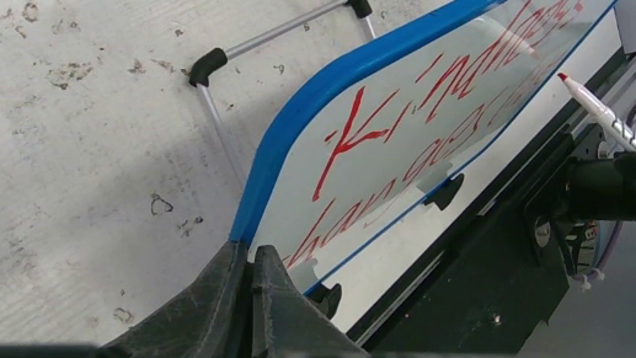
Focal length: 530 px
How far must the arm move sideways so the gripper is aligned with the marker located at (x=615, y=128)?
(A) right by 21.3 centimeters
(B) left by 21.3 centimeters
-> (A) right by 21.3 centimeters
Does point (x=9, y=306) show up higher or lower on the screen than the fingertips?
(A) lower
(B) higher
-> (A) lower
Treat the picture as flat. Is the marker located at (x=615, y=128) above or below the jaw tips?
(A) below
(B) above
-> (B) above
